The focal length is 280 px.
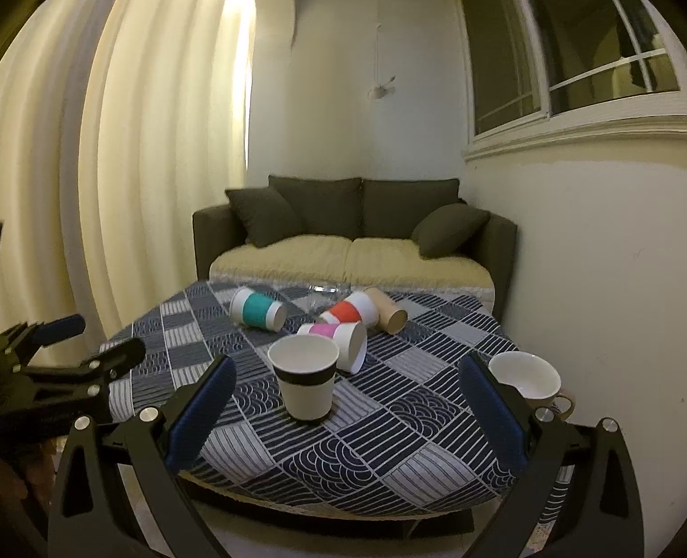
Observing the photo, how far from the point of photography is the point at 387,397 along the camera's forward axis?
330 millimetres

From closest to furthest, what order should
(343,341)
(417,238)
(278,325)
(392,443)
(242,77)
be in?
(392,443) → (343,341) → (278,325) → (417,238) → (242,77)

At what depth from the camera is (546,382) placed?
24.9cm

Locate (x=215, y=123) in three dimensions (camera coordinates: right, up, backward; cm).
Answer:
(-74.2, 89.8, -128.2)

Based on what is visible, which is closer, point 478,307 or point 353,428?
point 353,428

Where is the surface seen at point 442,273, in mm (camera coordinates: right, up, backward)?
(354, 21, -941)

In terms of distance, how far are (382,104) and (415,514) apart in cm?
168.1

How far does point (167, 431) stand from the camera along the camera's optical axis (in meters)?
0.06

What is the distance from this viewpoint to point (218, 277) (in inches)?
40.54

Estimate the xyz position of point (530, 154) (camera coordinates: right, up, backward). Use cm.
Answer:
(63.8, 43.3, -71.4)

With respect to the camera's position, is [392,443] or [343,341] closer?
[392,443]

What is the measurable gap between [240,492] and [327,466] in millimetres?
120

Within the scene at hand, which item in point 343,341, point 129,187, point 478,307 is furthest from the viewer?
point 129,187

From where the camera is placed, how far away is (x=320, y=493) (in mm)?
218

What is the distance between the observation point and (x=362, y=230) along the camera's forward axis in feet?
4.71

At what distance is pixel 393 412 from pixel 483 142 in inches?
50.82

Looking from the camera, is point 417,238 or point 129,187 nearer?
point 129,187

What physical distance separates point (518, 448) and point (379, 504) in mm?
232

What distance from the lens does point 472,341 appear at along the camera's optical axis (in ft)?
1.51

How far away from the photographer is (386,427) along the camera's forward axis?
0.921ft

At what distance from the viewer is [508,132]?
0.83 m

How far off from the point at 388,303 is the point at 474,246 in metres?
0.75

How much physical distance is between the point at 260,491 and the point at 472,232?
3.493 feet
